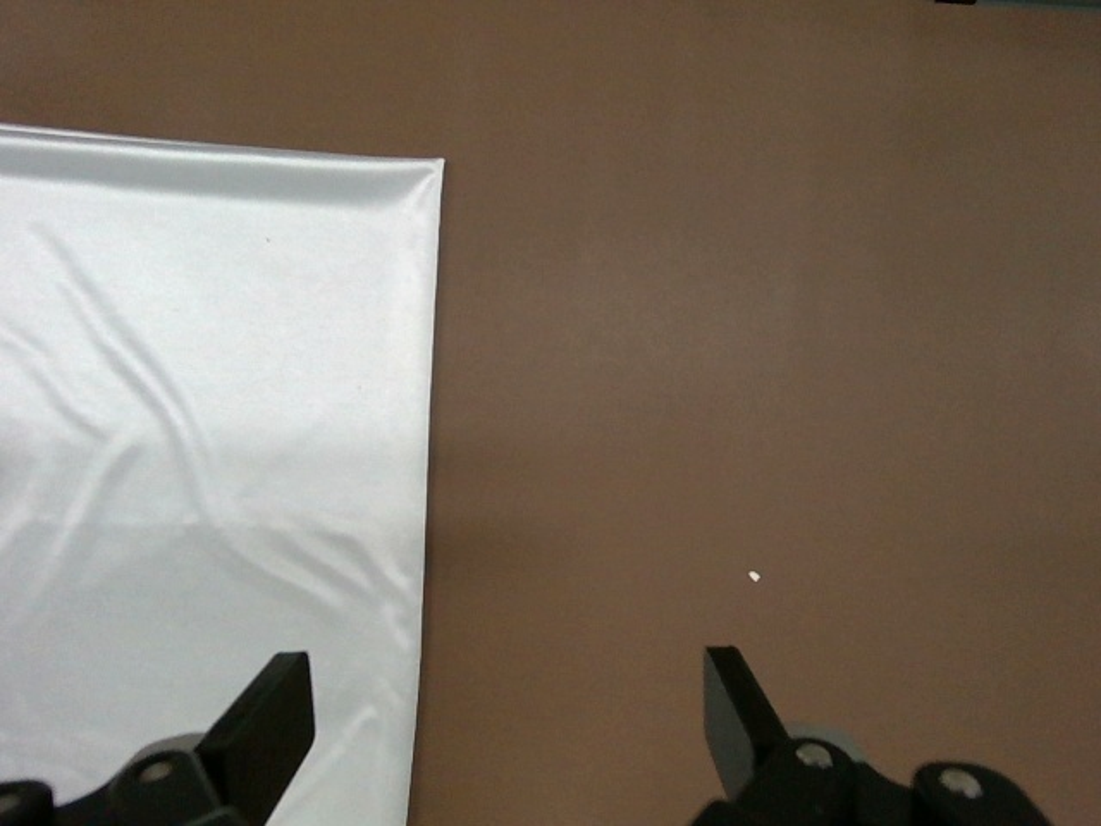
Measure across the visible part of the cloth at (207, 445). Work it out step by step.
Real size: about 51.6 cm
Edge pixels: (194, 730), (221, 147)
Size in pixels = sqrt((221 - 194)^2 + (730 - 147)^2) = 584 px
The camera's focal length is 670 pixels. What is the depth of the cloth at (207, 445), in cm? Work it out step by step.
Depth = focal length * real size / size in pixels = 670 * 51.6 / 584 = 59.2 cm
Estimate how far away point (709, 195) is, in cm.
58.6
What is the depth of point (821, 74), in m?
0.583
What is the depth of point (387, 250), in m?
0.577
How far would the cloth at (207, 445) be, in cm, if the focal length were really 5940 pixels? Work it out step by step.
Depth = focal length * real size / size in pixels = 5940 * 51.6 / 584 = 524.8 cm
